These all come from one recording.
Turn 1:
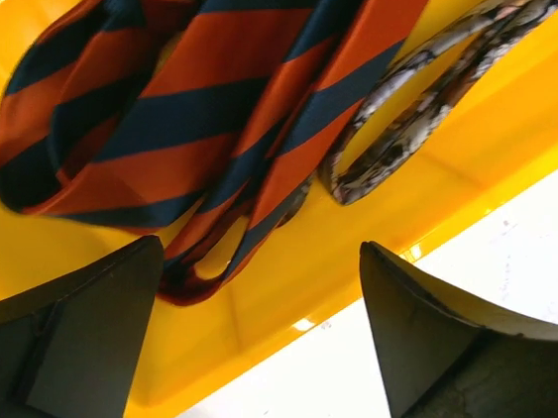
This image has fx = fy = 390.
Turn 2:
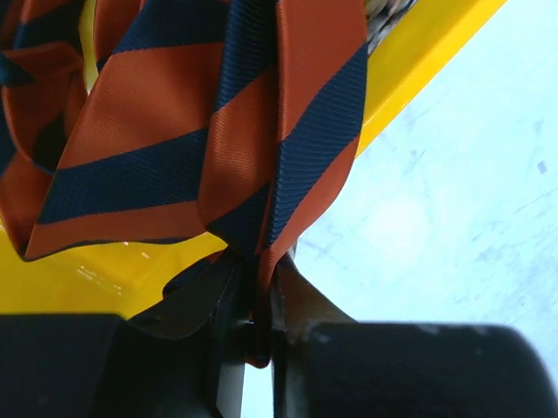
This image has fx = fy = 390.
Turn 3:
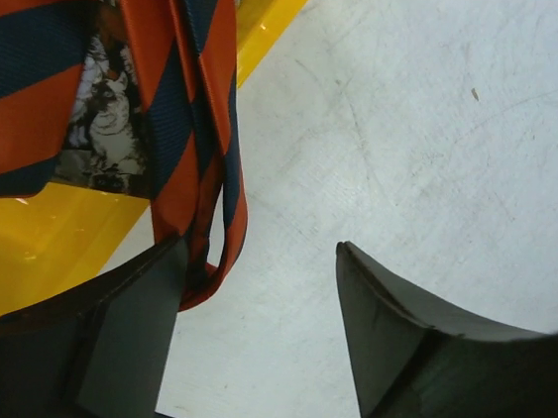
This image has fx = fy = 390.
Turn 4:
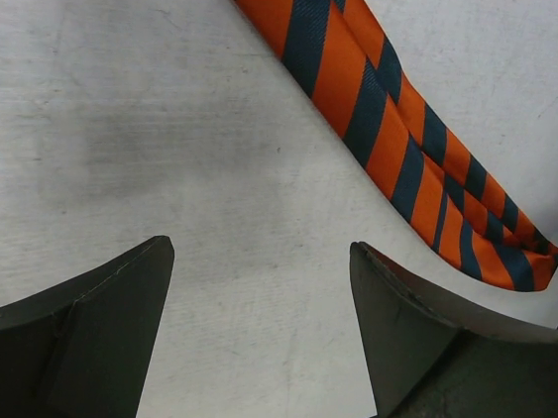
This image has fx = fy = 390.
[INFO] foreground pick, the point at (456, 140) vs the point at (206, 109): the point at (206, 109)
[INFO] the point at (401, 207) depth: 24.4 cm
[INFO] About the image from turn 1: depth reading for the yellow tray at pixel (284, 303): 18.0 cm
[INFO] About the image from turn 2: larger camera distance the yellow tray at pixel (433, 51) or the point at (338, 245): the point at (338, 245)
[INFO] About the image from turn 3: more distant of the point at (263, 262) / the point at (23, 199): the point at (263, 262)
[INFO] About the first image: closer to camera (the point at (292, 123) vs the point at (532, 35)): the point at (292, 123)
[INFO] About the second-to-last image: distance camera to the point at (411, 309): 8.2 cm
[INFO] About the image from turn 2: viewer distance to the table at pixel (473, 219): 31.0 cm
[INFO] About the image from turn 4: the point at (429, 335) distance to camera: 7.4 cm
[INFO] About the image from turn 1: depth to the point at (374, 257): 12.7 cm
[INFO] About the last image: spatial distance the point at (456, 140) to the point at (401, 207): 5.5 cm
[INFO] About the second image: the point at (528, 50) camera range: 26.6 cm
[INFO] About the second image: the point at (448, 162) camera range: 28.2 cm
